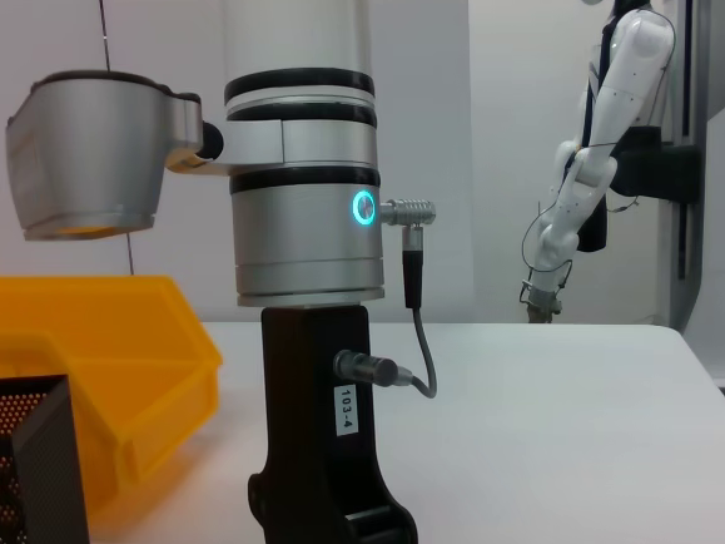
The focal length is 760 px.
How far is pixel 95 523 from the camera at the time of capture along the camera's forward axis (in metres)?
0.446

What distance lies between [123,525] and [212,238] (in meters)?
0.464

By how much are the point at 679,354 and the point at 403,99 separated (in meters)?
0.367

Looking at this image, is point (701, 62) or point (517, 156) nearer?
point (701, 62)

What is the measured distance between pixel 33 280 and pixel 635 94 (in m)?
1.590

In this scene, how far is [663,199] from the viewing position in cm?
204.2

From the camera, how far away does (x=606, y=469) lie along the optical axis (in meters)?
0.484

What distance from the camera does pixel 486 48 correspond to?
94.16 inches

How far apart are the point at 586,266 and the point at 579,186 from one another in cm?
60.0

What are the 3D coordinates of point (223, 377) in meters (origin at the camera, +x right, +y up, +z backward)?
(-0.125, -0.095, -0.684)

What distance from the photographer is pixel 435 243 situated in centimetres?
83.6

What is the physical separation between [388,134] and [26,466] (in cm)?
57.8

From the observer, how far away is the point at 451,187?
32.36 inches

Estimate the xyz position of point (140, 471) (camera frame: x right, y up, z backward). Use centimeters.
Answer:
(-12.5, -11.2, -43.0)

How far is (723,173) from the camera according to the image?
1923mm

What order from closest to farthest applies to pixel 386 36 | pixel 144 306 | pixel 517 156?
1. pixel 144 306
2. pixel 386 36
3. pixel 517 156

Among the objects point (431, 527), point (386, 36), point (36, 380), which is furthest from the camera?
point (386, 36)

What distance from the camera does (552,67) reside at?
2.366m

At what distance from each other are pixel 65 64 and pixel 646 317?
2.096m

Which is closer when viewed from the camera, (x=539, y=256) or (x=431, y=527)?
(x=431, y=527)

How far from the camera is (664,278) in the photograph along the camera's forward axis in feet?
6.780

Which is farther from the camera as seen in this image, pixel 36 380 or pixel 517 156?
pixel 517 156

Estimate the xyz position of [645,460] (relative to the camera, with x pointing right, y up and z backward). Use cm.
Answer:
(17.9, -12.0, -49.3)
